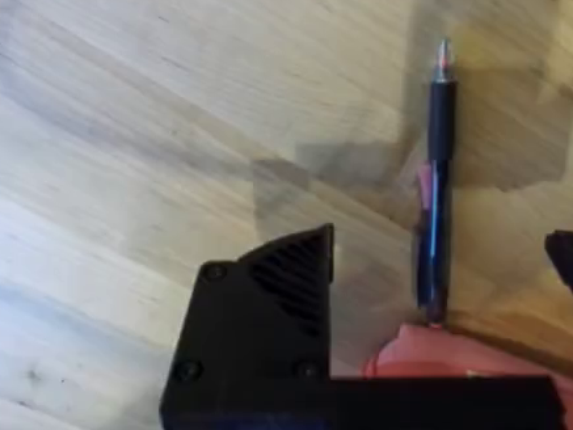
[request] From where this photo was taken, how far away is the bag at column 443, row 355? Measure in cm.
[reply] about 24.2 cm
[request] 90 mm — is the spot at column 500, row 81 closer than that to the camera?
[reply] no
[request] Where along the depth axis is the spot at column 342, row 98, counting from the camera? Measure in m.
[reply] about 0.211 m
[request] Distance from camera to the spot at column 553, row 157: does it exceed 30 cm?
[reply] no
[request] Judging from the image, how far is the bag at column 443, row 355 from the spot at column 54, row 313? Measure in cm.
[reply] about 21.1 cm
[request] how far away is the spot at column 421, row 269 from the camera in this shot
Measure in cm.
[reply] about 24.0 cm
